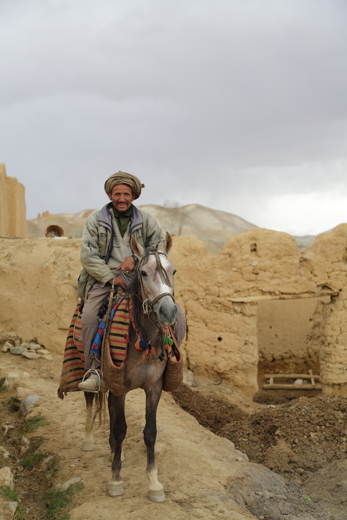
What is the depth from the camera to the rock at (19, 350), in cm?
639.5
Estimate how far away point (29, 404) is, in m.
4.727
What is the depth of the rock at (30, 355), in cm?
632.0
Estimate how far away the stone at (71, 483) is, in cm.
316.6
